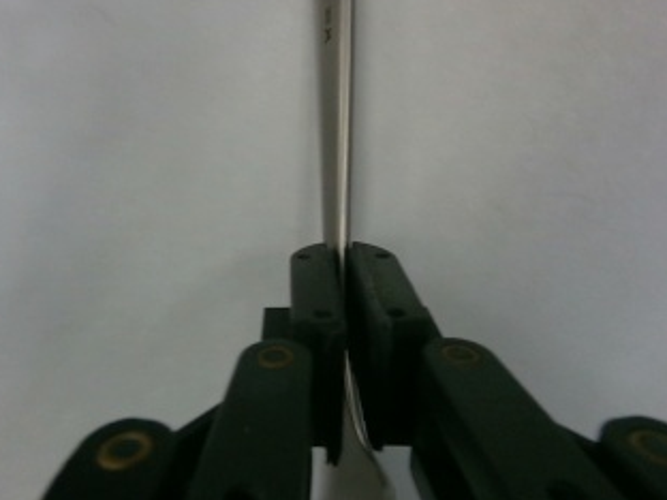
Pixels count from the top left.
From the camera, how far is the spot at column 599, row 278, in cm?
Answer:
Around 12.3 cm
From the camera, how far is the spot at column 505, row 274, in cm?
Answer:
Around 12.2 cm
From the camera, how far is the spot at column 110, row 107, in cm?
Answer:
Around 11.6 cm
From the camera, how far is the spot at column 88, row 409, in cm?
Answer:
Around 11.7 cm
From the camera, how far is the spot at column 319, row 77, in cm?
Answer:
Around 11.8 cm
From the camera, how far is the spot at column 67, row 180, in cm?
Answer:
Around 11.6 cm
